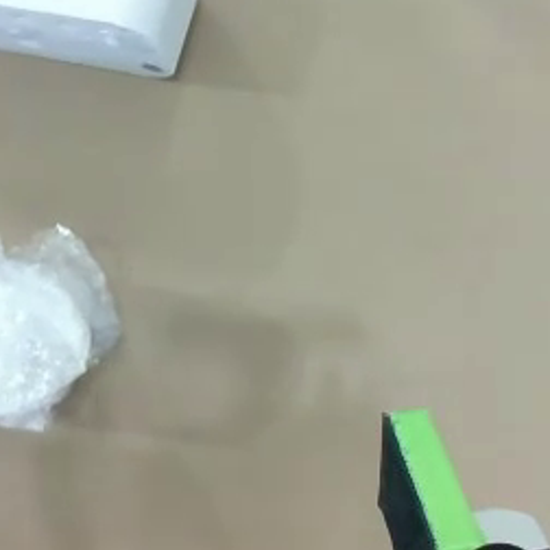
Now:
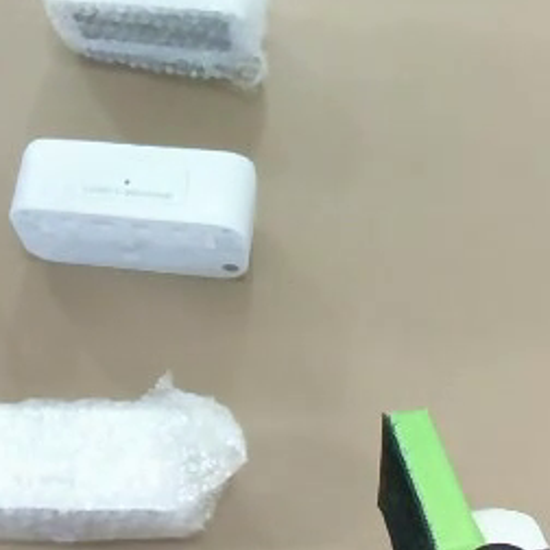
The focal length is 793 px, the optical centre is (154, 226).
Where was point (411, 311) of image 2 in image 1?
[395, 148]
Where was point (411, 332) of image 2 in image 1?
[389, 179]
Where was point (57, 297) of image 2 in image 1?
out of view
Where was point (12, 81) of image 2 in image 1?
out of view
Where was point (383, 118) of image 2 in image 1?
out of view
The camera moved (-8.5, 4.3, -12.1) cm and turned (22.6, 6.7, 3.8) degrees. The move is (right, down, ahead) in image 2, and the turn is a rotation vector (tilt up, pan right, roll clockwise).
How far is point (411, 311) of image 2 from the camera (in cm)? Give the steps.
In image 1: (395, 148)
Lens distortion: too large to triangulate
Depth ≈ 45.2 cm
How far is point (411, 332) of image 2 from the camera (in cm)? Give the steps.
In image 1: (389, 179)
Lens distortion: too large to triangulate
Depth ≈ 44.5 cm
